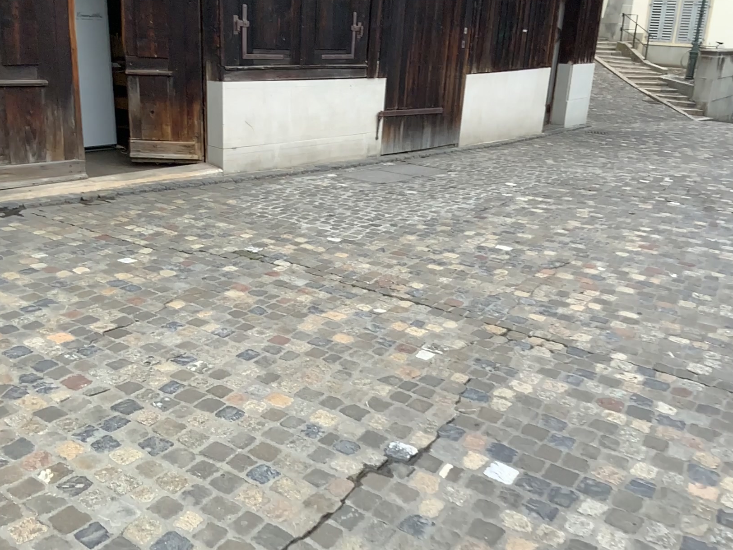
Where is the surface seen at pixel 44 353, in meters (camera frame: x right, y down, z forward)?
(-1.33, 0.32, 2.96)

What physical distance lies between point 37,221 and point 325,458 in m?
3.27

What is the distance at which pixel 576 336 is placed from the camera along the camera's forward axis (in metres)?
3.53

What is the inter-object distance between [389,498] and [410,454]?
25cm

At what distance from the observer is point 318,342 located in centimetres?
326

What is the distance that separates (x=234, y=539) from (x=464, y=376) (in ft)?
4.32

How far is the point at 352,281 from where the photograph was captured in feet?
13.4

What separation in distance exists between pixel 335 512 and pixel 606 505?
838 millimetres

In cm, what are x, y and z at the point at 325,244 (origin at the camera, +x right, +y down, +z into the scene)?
(-27, -20, 473)

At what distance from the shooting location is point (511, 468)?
243cm

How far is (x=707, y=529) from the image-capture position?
7.26 ft

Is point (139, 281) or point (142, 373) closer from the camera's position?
point (142, 373)

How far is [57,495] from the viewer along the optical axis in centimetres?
212

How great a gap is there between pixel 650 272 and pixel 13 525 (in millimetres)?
3841

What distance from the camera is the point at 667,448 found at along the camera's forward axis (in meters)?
2.61

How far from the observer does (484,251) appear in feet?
15.8

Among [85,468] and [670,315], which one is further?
[670,315]

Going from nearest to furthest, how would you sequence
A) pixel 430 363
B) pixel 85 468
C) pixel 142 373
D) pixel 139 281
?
1. pixel 85 468
2. pixel 142 373
3. pixel 430 363
4. pixel 139 281

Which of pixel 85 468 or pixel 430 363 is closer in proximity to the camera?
pixel 85 468

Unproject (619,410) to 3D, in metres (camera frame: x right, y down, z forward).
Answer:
(0.97, 0.52, 2.84)

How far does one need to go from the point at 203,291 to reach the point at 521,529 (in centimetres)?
216

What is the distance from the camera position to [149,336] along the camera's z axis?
319 cm

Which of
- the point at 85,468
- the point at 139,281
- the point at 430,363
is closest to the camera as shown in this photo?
the point at 85,468
